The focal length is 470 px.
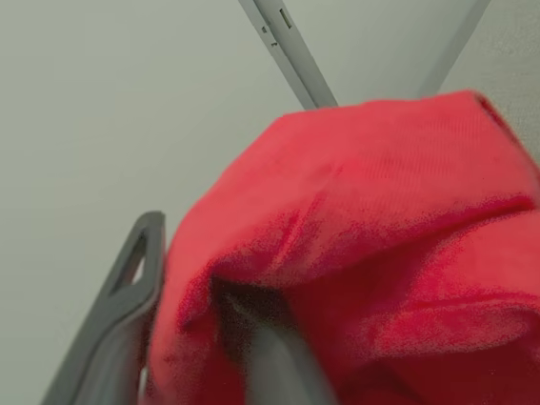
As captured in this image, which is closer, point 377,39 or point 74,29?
point 74,29

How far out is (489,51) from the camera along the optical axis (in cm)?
64.9

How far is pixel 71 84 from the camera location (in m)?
0.524

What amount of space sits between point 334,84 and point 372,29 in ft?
0.557

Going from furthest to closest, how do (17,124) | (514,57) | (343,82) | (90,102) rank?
(343,82) → (514,57) → (90,102) → (17,124)

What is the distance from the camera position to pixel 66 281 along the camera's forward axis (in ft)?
1.721

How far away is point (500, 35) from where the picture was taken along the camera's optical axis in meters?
0.657

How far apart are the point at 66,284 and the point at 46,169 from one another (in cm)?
14.1

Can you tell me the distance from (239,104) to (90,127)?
10.11 inches

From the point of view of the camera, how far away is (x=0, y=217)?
18.32 inches

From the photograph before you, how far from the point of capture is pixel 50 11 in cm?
50.0

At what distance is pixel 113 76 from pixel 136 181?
0.453 ft

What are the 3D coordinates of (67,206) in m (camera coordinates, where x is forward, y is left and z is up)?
(0.523, 0.241, -0.004)

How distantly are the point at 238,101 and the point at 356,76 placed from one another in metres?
0.308

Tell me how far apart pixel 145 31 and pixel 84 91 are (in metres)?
0.126

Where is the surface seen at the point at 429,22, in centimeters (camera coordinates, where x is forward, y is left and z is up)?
(111.3, -34.9, 40.3)

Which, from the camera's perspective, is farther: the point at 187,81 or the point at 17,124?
the point at 187,81

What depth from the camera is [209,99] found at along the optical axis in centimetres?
67.9

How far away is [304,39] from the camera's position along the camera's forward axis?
2.702ft

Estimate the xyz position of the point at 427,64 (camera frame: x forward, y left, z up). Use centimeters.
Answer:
(111.3, -34.4, 30.8)

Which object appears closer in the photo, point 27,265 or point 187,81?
point 27,265

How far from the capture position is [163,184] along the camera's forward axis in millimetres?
624

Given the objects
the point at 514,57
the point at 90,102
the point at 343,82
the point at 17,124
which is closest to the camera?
the point at 17,124
